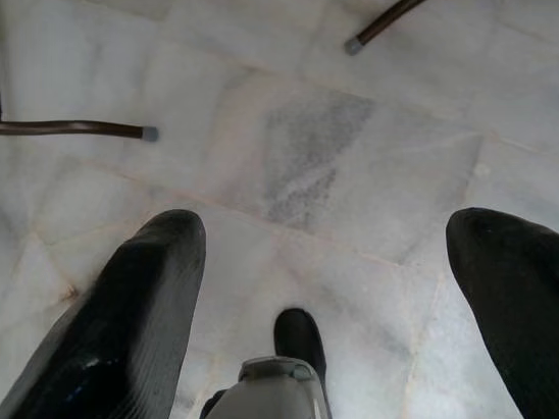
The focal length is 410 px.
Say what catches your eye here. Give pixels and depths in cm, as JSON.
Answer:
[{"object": "floor", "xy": [332, 153], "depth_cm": 69.4}]

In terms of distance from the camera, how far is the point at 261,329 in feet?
2.155

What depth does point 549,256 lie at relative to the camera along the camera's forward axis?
70 mm

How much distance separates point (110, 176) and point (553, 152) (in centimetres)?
74.6

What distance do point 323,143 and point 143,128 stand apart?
1.070 feet

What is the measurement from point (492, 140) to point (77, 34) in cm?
81.3

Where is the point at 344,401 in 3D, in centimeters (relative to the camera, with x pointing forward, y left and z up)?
(62.8, -9.7, -28.8)

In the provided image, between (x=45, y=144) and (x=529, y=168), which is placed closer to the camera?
(x=529, y=168)

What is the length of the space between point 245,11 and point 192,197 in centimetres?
37.8

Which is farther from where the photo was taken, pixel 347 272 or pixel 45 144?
pixel 45 144

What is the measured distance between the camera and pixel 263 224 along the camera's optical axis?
2.249 feet

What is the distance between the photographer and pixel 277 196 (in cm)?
69.1

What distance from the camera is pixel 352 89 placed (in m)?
0.711

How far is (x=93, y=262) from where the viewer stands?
2.335 feet

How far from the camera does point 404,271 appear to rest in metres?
0.650

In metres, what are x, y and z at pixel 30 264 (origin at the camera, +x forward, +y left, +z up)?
(0.724, 0.444, -0.098)

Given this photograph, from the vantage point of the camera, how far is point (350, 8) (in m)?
0.742

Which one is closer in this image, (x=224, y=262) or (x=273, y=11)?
(x=224, y=262)
